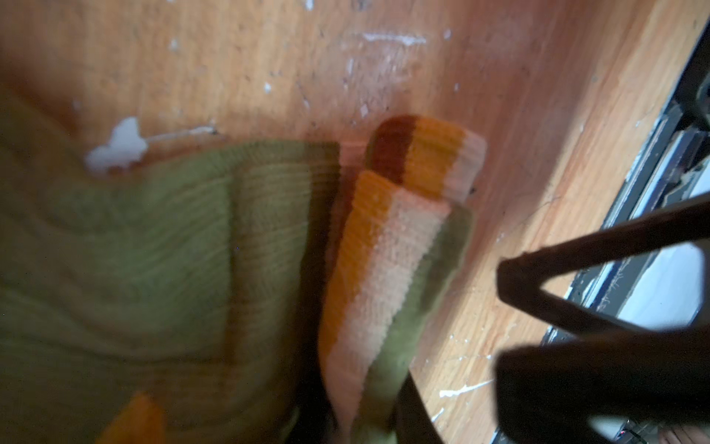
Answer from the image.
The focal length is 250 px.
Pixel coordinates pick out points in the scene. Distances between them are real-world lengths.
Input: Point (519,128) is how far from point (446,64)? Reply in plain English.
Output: The distance is about 0.046 m.
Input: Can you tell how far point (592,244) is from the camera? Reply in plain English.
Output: It's about 0.086 m away.
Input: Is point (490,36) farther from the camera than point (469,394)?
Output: No.
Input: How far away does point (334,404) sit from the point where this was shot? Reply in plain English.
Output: Depth: 0.061 m.
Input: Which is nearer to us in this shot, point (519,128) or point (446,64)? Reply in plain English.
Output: That would be point (446,64).
